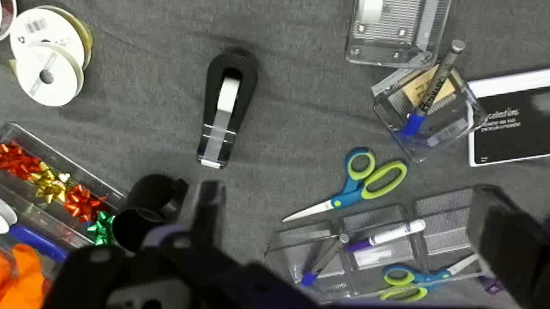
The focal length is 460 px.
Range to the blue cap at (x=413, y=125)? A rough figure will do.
about 0.61 meters
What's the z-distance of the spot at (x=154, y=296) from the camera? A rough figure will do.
about 0.11 meters
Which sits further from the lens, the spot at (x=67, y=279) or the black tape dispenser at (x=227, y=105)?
the black tape dispenser at (x=227, y=105)
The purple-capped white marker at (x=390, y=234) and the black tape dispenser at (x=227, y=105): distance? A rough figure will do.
about 0.30 meters
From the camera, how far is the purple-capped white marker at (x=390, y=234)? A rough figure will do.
about 0.67 meters
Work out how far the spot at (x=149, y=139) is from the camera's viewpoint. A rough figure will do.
about 0.68 meters
